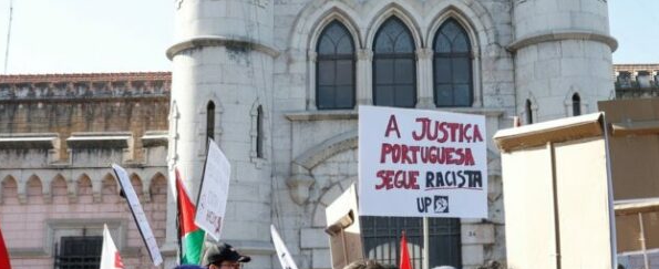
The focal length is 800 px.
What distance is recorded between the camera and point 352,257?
10.5m

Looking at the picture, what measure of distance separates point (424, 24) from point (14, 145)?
9.55 meters

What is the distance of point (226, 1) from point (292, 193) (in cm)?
420

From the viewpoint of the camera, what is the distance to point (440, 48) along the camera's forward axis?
57.3ft

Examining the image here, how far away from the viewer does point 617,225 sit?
10288mm

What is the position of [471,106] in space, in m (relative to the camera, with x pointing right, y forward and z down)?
(3.04, 16.96, -0.59)

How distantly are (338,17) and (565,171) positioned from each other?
40.0 ft

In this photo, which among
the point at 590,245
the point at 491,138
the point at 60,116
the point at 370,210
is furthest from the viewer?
the point at 60,116

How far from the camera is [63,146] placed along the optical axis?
22.2 meters

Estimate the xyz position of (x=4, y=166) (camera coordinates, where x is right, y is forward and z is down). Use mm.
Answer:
(-7238, 18571, 718)

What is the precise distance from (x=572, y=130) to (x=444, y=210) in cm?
339

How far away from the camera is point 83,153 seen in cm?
1847

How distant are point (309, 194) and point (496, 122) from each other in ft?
13.8

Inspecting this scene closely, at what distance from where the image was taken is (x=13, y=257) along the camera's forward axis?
59.9 feet

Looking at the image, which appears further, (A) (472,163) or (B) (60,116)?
(B) (60,116)

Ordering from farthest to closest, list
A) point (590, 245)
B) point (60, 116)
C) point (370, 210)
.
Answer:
1. point (60, 116)
2. point (370, 210)
3. point (590, 245)

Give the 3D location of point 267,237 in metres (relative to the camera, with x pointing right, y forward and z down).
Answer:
(-1.24, 16.24, 2.07)

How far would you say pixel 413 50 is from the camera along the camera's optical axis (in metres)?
17.4

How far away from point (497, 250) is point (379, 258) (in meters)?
2.44

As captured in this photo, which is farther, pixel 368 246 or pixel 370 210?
pixel 368 246

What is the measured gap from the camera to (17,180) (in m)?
18.5

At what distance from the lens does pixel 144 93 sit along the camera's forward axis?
23690 mm

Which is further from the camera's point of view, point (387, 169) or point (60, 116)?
point (60, 116)
